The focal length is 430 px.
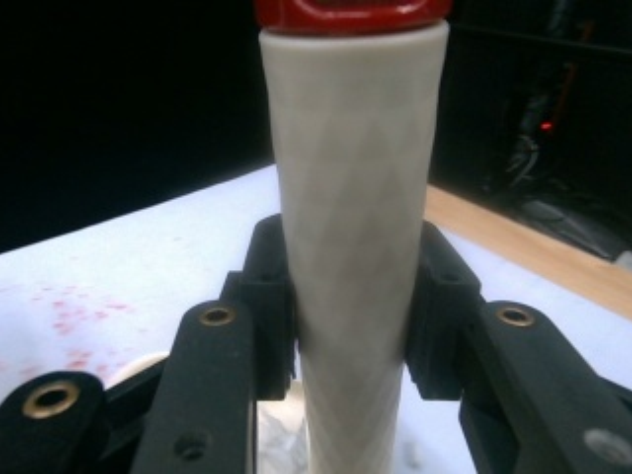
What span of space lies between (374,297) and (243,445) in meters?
0.035

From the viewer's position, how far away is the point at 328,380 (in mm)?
87

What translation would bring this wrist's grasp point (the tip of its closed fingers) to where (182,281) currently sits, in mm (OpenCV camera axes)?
(-110, 28, 220)

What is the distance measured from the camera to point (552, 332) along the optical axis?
6.8 centimetres

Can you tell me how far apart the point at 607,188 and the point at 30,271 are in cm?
181.6

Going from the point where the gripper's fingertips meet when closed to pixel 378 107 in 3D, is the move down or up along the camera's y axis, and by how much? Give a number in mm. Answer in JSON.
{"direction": "up", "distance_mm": 24}

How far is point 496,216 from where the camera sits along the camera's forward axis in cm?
46.5

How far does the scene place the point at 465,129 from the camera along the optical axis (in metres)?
1.399

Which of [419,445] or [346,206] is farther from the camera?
[419,445]

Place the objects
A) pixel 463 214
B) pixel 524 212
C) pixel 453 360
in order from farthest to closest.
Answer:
pixel 524 212, pixel 463 214, pixel 453 360

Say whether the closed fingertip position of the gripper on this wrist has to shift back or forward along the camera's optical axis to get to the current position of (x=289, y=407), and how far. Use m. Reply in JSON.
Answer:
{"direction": "forward", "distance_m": 0.123}

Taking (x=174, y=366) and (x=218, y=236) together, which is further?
(x=218, y=236)

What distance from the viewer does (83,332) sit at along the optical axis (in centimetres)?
28.4

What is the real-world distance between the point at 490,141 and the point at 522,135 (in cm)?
34.9

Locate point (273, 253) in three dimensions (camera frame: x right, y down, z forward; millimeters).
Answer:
(-9, 3, 88)

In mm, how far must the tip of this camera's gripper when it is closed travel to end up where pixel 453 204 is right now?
401

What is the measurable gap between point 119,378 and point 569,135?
1884mm

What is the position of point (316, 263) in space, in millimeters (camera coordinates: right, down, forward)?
(0, 4, 72)

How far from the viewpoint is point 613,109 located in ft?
4.971

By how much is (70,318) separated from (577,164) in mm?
1861

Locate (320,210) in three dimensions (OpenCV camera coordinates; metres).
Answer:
(0.001, -0.004, 0.066)

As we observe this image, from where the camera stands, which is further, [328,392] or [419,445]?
[419,445]

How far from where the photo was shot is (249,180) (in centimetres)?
48.1

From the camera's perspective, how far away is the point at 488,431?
0.069m

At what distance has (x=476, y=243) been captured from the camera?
418mm

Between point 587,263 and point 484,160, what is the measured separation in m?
1.147

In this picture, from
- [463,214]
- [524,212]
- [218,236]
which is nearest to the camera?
[218,236]
